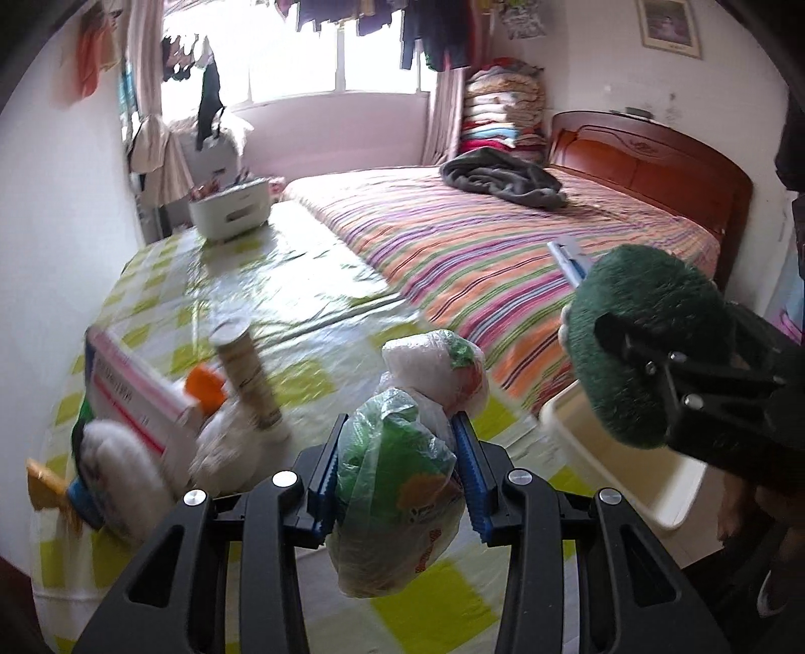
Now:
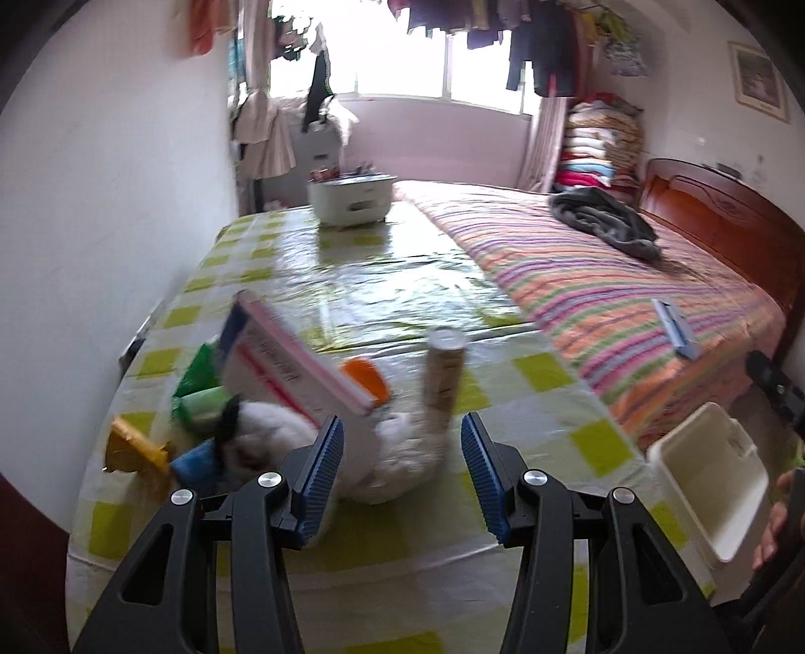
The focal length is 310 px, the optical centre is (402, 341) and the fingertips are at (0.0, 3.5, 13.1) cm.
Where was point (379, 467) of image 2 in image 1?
[191, 469]
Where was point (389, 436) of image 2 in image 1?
[203, 438]
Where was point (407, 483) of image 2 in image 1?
[212, 481]
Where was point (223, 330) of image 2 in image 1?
[85, 366]
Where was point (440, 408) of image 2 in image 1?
[248, 402]
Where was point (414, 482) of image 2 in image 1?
[222, 480]
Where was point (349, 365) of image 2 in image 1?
[189, 375]
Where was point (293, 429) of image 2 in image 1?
[114, 441]
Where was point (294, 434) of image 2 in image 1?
[113, 445]
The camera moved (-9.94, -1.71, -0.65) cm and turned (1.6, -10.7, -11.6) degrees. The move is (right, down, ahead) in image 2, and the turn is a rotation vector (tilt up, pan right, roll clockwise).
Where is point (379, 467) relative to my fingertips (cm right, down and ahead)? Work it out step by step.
Match in image 1: (191, 469)
Lens distortion: too large to triangulate
Depth by eye ≈ 17.3 cm
Right of the camera ≈ -1.4 cm
Down from the camera ≈ 7.4 cm
From the fingertips = (right, down, depth) − fingertips = (-1.4, 7.4, 17.3) − (0.0, 3.5, 13.1) = (-1.4, 3.9, 4.2) cm
Between the fingers? no
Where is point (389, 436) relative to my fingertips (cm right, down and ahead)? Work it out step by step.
Match in image 1: (203, 438)
Lens distortion: too large to triangulate
Depth by eye ≈ 19.1 cm
Right of the camera = (x − centre x) × depth ÷ focal length = (389 − 402) × 19.1 ÷ 310 = -0.8 cm
Down from the camera = (y − centre y) × depth ÷ focal length = (436 − 341) × 19.1 ÷ 310 = 5.9 cm
From the fingertips = (right, down, depth) − fingertips = (-0.8, 5.9, 19.1) − (0.0, 3.5, 13.1) = (-0.8, 2.4, 6.0) cm
Between the fingers? no
